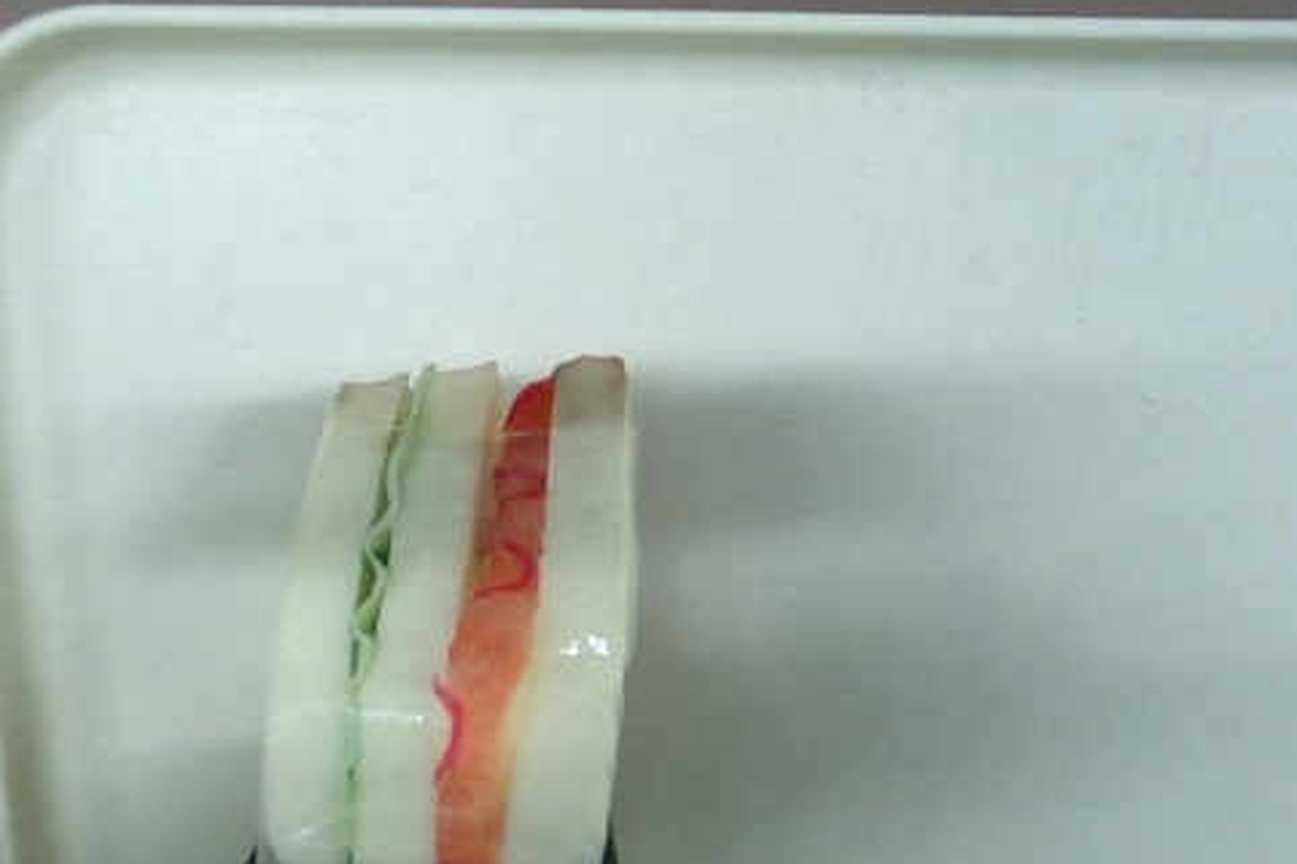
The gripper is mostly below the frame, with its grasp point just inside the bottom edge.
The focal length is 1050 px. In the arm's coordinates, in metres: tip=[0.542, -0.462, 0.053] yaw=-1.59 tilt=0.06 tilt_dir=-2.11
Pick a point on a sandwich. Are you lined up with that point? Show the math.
Sandwich: pixel (450, 744)
Spot straight below the gripper: (446, 848)
Offset right in the image ≈ 0.001 m
Offset up in the image ≈ 0.031 m
Image right, in the arm's axes = (cos(yaw), sin(yaw)) = (cos(-1.59), sin(-1.59)) = (-0.019, -1.000)
Image up, in the arm's axes = (-sin(yaw), cos(yaw)) = (1.000, -0.019)
Move = offset right · image right + offset up · image up = 0.001 · (-0.019, -1.000) + 0.031 · (1.000, -0.019) = (0.031, -0.002) m
Goal = tip + move = (0.542, -0.462) + (0.031, -0.002) = (0.573, -0.464) m
Distance to move = √(0.031² + (-0.002)²) = 0.031 m
Lined up (within 0.02 m)? 0.031 ≥ 0.02, so no
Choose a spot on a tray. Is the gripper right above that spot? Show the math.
Tray: pixel (948, 337)
Spot straight below the gripper: (446, 848)
Offset right in the image ≈ 0.098 m
Offset up in the image ≈ 0.077 m
Image right, in the arm's axes = (cos(yaw), sin(yaw)) = (cos(-1.59), sin(-1.59)) = (-0.019, -1.000)
Image up, in the arm's axes = (-sin(yaw), cos(yaw)) = (1.000, -0.019)
Move = offset right · image right + offset up · image up = 0.098 · (-0.019, -1.000) + 0.077 · (1.000, -0.019) = (0.075, -0.099) m
Goal = tip + move = (0.542, -0.462) + (0.075, -0.099) = (0.617, -0.561) m
Distance to move = √(0.075² + (-0.099)²) = 0.124 m
Lined up (within 0.02 m)? 0.124 ≥ 0.02, so no
